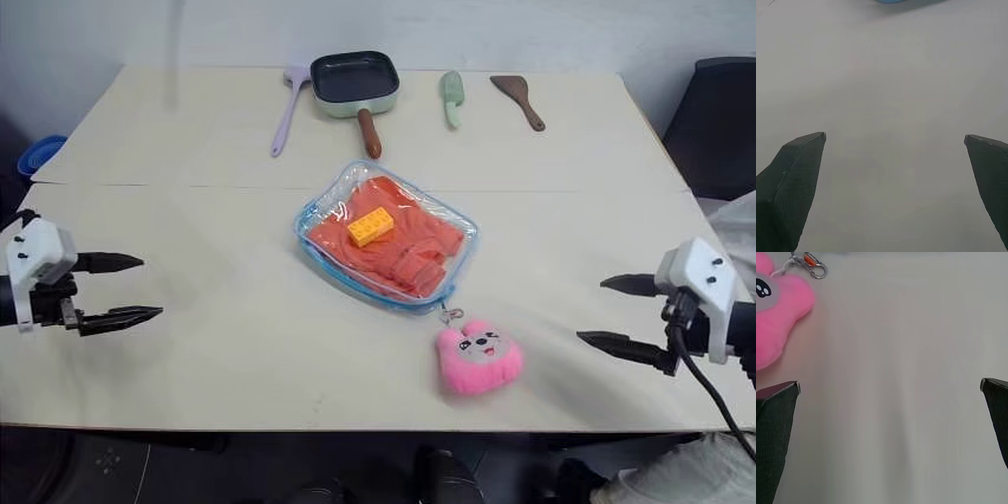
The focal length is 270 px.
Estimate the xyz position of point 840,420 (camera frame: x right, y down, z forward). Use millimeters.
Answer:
(-28, 29, 181)

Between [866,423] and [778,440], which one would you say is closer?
[778,440]

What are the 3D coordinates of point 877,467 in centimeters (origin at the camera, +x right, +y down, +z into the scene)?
(-0.3, 5.7, 17.3)

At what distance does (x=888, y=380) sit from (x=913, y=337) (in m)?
0.045

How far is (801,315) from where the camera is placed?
0.619 feet

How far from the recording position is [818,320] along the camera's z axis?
210 millimetres

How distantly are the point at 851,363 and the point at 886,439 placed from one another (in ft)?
0.200

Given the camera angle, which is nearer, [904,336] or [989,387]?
[989,387]

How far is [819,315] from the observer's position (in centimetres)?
21.2

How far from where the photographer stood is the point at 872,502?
164mm

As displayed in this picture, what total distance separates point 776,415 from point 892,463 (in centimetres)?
11.2

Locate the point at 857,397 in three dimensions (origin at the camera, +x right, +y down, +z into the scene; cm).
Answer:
(-1.8, 1.4, 19.0)

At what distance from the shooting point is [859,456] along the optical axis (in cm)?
17.4

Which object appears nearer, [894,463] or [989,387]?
[989,387]

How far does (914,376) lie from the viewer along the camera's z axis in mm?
203

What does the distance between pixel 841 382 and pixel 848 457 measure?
2.06 inches

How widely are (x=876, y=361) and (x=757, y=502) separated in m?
0.146

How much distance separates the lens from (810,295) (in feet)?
0.644

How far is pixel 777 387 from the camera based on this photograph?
9.2 centimetres

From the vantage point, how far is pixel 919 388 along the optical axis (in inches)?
7.84

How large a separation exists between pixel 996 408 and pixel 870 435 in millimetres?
103
